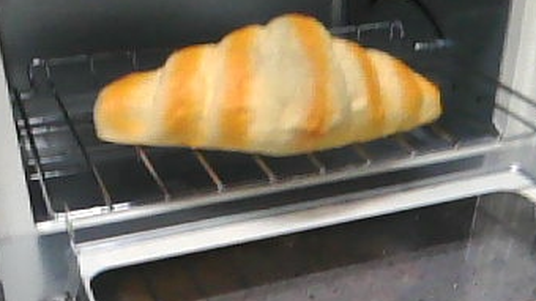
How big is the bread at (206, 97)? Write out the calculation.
Actual size ≈ 13.8 cm
Endpoints: (95, 116), (405, 65)
Size in pixels = √((405 − 95)² + (116 − 65)²) = 314 px
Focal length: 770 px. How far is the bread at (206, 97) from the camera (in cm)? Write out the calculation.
Depth = focal length × actual size ÷ size in pixels = 770 × 13.8 ÷ 314 = 33.8 cm
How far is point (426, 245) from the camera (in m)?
0.418
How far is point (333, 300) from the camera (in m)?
0.374
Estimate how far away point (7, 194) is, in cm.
32.9
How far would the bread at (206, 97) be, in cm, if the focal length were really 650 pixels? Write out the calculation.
Depth = focal length × actual size ÷ size in pixels = 650 × 13.8 ÷ 314 = 28.6 cm
